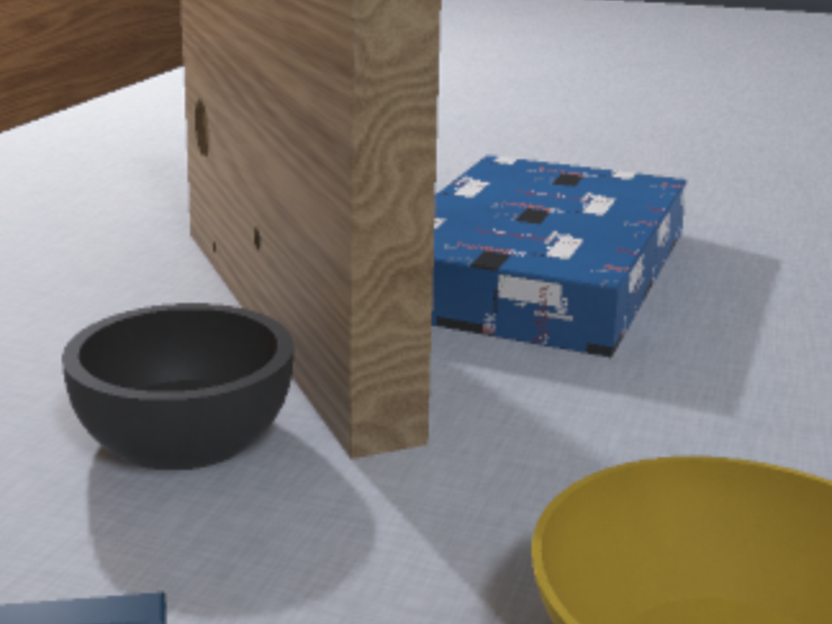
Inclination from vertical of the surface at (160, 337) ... 9 deg
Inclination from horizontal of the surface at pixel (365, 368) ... 90 deg
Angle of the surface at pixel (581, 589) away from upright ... 39 deg
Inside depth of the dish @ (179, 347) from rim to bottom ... 21 mm
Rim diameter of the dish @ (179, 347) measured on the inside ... 55 mm
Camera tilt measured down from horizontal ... 23 deg
